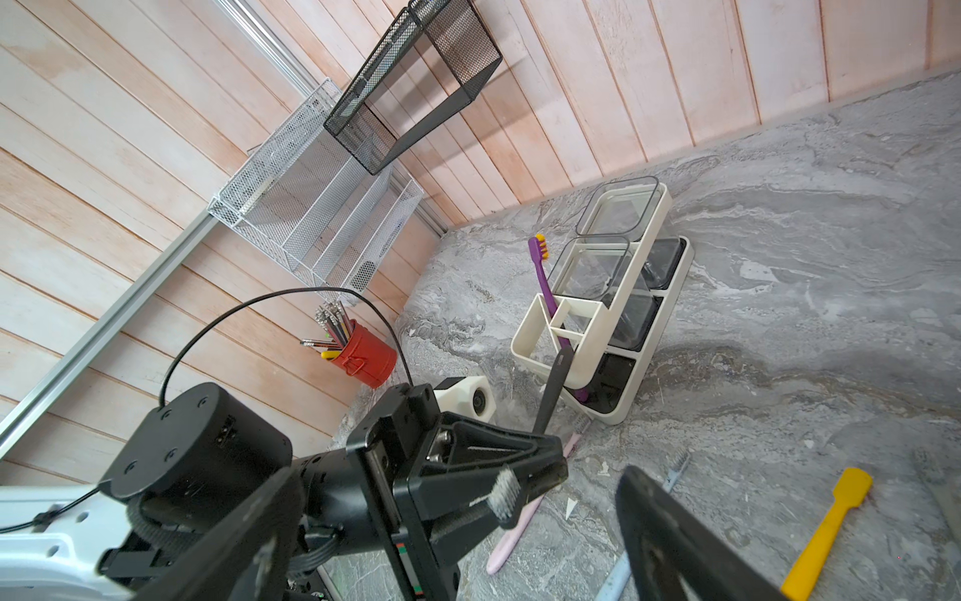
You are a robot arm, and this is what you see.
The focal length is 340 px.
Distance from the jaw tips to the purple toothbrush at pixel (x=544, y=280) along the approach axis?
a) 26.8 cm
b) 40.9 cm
a)
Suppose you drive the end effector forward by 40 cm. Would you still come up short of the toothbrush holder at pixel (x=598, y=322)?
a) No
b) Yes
a)
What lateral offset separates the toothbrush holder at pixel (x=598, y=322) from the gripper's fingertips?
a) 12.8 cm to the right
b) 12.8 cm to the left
a)
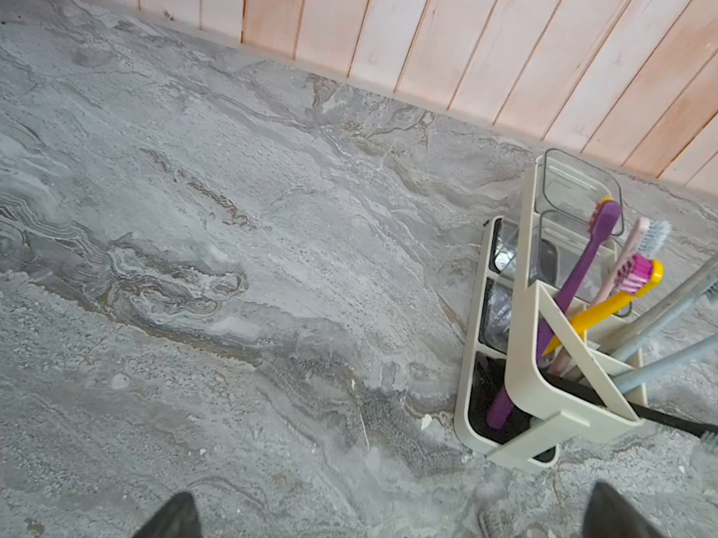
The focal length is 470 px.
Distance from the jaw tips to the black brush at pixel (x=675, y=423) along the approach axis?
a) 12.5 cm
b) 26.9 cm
a)
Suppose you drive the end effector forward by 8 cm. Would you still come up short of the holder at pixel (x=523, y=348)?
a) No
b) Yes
b)
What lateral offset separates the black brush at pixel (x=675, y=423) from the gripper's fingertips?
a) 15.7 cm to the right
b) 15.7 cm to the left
a)
